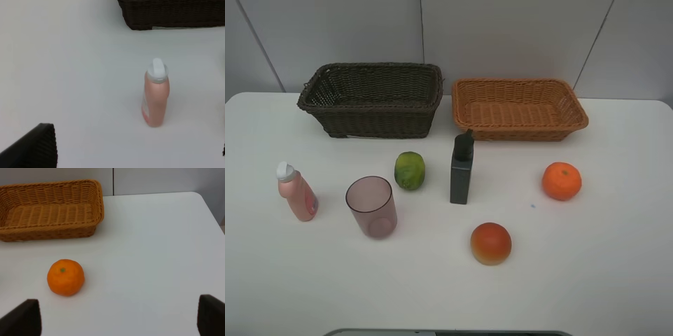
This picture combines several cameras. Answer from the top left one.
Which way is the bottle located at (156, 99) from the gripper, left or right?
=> Right
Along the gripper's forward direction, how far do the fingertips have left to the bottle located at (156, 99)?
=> 7.8 in
